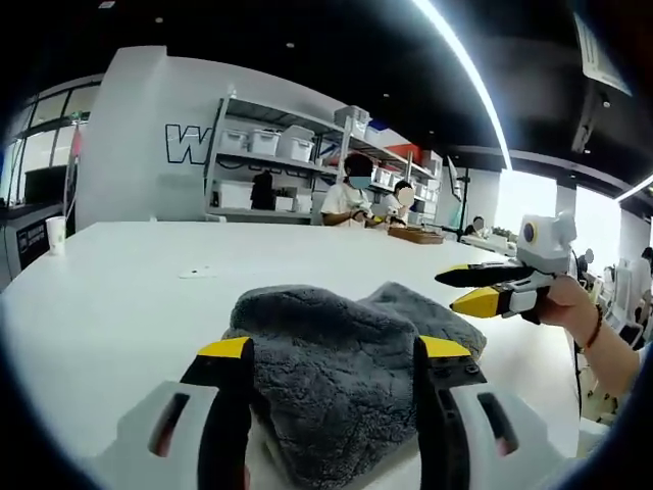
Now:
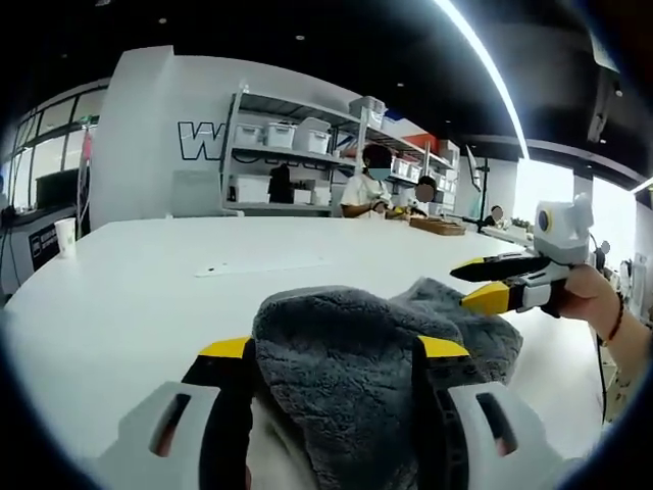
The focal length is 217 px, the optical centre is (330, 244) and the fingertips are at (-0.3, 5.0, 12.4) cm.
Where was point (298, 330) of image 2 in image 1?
[269, 321]
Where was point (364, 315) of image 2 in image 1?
[324, 310]
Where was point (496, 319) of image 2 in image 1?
[458, 320]
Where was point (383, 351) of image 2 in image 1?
[339, 341]
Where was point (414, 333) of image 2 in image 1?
[371, 328]
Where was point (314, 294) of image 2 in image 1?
[282, 291]
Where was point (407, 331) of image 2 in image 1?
[364, 326]
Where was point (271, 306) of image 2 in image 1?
[246, 300]
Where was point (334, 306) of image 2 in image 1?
[298, 302]
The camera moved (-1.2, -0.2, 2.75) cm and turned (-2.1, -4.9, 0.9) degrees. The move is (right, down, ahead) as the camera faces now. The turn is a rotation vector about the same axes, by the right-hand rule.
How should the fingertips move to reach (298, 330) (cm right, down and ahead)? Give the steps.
Match in image 1: (269, 321)
Lens distortion: small
Without the rotation = (269, 321) rotated by (2.1, 4.9, -0.9) degrees = (290, 312)
Shift in y = 312 − 330 = -18 px
Pixels from centre = 312 − 244 = 68 px
Depth = (focal length × move down − pixels from centre × move ahead) ÷ shift = (217 × (-0.2) − 68 × 2.75) ÷ (-18) = (-43.4 − 187) ÷ (-18) = -230.4 ÷ (-18) = 12.8 cm
Right of the camera ≈ -2.0 cm
Down from the camera ≈ 5.4 cm
Offset = (right, down, depth) − fingertips = (-2.0, 5.4, 12.8) − (-0.3, 5.0, 12.4) = (-1.7, 0.4, 0.4) cm
Is that point where the fingertips would close? yes
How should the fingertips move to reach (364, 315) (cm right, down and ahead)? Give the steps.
Match in image 1: (324, 310)
Lens distortion: too large to triangulate
Depth ≈ 13.9 cm
Right of the camera ≈ 2.3 cm
Down from the camera ≈ 4.8 cm
Offset = (right, down, depth) − fingertips = (2.3, 4.8, 13.9) − (-0.3, 5.0, 12.4) = (2.6, -0.2, 1.5) cm
Is that point where the fingertips would close? maybe
